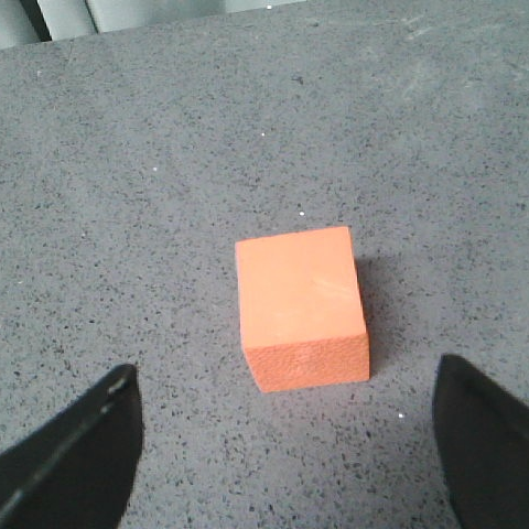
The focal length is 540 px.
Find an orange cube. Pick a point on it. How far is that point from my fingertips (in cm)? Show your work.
Where the fingertips would meet: pixel (296, 399), depth ≈ 11.7 cm
Orange cube: pixel (302, 320), depth ≈ 24.6 cm
Forward = object depth - fingertip depth = 24.6 - 11.7 = 12.9 cm
Right of the fingertips ≈ 0.4 cm
Down from the fingertips ≈ -0.1 cm
Straight-line distance = √(forward² + right² + down²) = √(12.9² + 0.4² + (-0.1)²) = 12.9 cm
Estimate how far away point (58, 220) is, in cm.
39.2
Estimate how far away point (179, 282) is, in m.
0.347
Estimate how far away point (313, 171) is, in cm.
39.0
